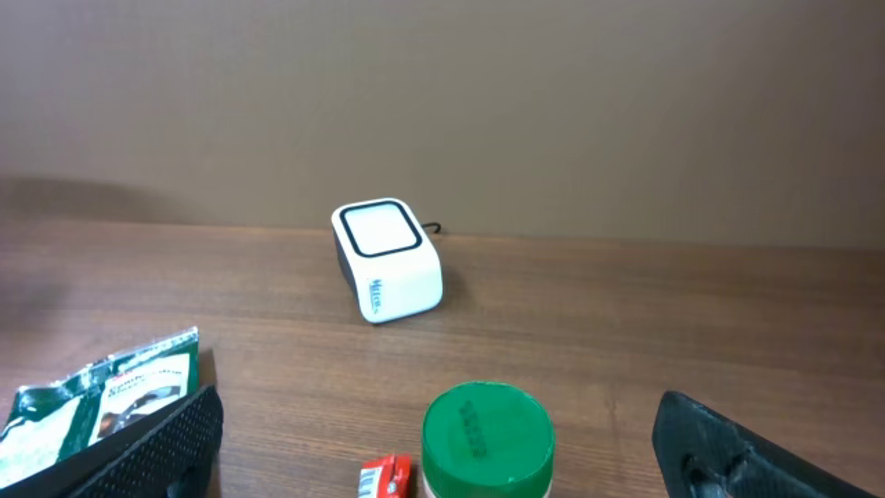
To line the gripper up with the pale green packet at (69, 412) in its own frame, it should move 27.3 centimetres left and 17.6 centimetres down.
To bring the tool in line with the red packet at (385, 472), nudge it left.
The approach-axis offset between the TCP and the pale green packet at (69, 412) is 17.4 centimetres.
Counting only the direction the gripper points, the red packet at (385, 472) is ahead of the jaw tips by 12.8 centimetres.
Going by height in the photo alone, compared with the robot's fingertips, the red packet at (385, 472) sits lower.
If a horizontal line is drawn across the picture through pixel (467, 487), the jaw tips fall above it.
